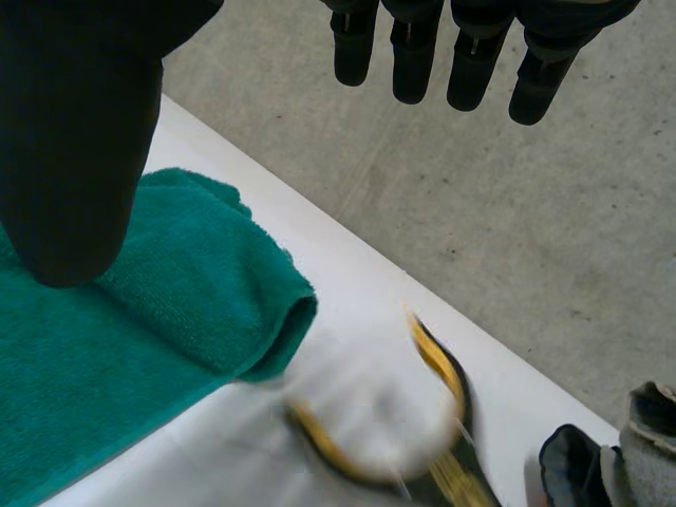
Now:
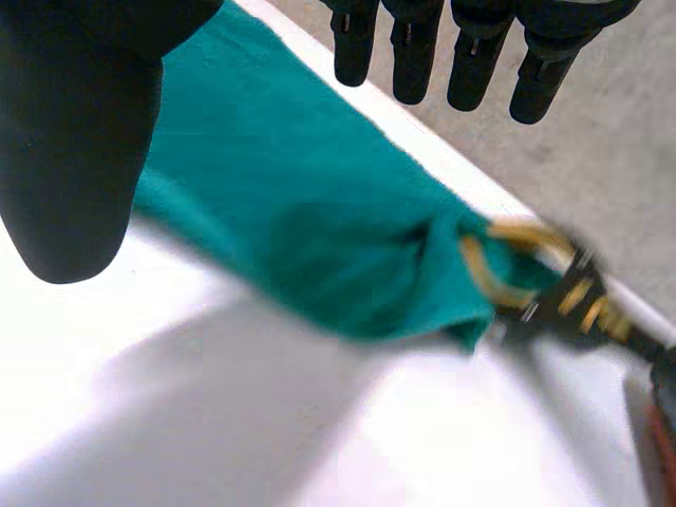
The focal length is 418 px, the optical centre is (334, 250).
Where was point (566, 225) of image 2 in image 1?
[478, 316]
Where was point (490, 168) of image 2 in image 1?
[409, 267]
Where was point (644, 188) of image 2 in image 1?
[536, 281]
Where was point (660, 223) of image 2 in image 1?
[553, 310]
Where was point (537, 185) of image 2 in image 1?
[450, 281]
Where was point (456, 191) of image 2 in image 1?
[376, 294]
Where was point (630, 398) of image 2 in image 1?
[530, 480]
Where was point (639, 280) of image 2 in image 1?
[545, 361]
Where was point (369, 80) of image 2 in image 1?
[298, 193]
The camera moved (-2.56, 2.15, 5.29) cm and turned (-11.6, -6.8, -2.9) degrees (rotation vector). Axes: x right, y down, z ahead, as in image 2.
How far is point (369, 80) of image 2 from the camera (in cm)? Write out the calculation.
Match in image 1: (298, 193)
Lens distortion: small
Without the rotation = (298, 193) rotated by (11.6, 6.8, 2.9) degrees = (353, 103)
Parallax in y = 103 - 80 = 23 px
Pixels from centre = 103 - 250 = -147 px
Depth = (focal length * move down - pixels from centre * move ahead) / parallax = (418 * 2.15 - (-147) * 5.29) / 23 = (898.7 - (-777.63)) / 23 = 1676.33 / 23 = 72.9 cm
